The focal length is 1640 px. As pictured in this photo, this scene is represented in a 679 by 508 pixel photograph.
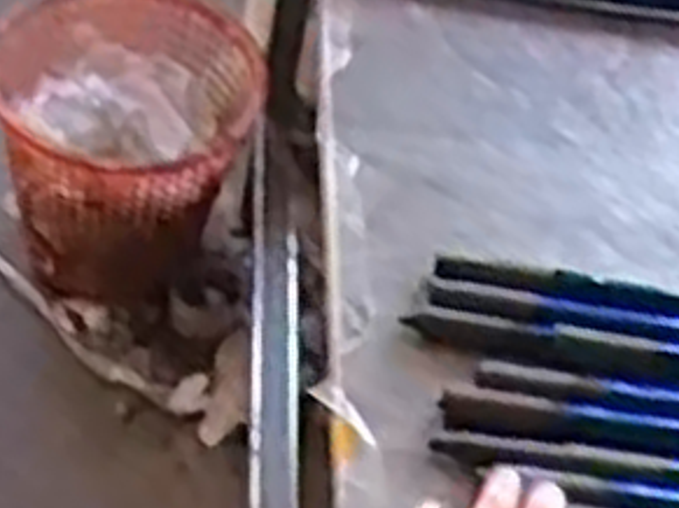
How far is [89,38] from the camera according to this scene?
162.4 centimetres

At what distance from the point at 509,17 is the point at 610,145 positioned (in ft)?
0.321

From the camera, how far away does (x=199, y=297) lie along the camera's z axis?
1.706 meters

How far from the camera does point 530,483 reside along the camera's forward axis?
62.3 centimetres

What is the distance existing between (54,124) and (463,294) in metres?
0.893

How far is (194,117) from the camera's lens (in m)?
1.664

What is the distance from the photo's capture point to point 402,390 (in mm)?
703

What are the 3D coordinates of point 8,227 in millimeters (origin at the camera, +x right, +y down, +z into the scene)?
(-352, -29, 1722)

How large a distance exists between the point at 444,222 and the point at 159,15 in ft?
3.105

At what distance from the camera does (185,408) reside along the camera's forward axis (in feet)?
5.285

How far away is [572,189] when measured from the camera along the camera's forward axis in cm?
81.4

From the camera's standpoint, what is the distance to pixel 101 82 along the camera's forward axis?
5.196 feet

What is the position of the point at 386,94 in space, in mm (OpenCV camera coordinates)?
(23, -80, 831)

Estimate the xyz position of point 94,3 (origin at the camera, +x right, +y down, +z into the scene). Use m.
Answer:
(-0.244, -0.249, 1.625)

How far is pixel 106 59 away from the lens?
1642mm
